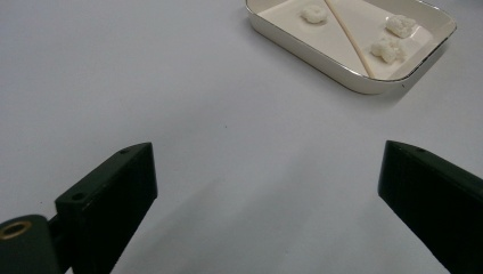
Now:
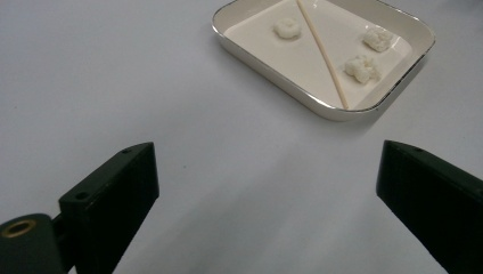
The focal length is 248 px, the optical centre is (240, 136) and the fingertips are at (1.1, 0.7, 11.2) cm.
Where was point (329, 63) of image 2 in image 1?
[355, 45]
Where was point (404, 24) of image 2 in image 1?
[425, 14]
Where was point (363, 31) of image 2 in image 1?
[386, 20]
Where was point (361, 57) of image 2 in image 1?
[387, 39]
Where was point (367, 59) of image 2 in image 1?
[392, 41]
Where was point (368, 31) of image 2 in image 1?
[391, 18]
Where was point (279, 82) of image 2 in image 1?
[311, 57]
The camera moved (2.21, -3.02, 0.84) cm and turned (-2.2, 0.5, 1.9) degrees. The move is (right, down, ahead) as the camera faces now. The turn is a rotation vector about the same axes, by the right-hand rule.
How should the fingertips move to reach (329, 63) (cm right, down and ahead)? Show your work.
In image 1: (355, 45)
Lens distortion: small
Corrected for the turn = (355, 45) rotated by (2.2, -0.5, -1.9) degrees = (351, 31)
Disparity in y = 31 - 63 = -32 px
Pixels from centre = 31 - 136 = -105 px
Depth = (focal length * move down - pixels from centre * move ahead) / disparity = (248 * (-3.02) - (-105) * 0.84) / (-32) = (-748.96 - (-88.2)) / (-32) = -660.76 / (-32) = 20.6 cm
Right of the camera = (x - centre x) * depth / focal length = (329 - 240) * 20.6 / 248 = 7.4 cm
Down from the camera = (y - centre y) * depth / focal length = (63 - 136) * 20.6 / 248 = -6.1 cm
Offset = (right, down, depth) - fingertips = (7.4, -6.1, 20.6) - (1.1, 0.7, 11.2) = (6.3, -6.8, 9.4) cm
Would closing now pinch that exact spot? no
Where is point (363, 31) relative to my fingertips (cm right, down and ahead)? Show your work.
In image 1: (386, 20)
Lens distortion: small
Corrected for the turn = (386, 20) rotated by (2.2, -0.5, -1.9) degrees = (382, 4)
Disparity in y = 4 - 31 = -27 px
Pixels from centre = 4 - 136 = -132 px
Depth = (focal length * move down - pixels from centre * move ahead) / disparity = (248 * (-3.02) - (-132) * 0.84) / (-27) = (-748.96 - (-110.88)) / (-27) = -638.08 / (-27) = 23.6 cm
Right of the camera: about 11.9 cm
Down from the camera: about -10.1 cm
Offset = (right, down, depth) - fingertips = (11.9, -10.1, 23.6) - (1.1, 0.7, 11.2) = (10.8, -10.8, 12.4) cm
Would closing now pinch that exact spot? no
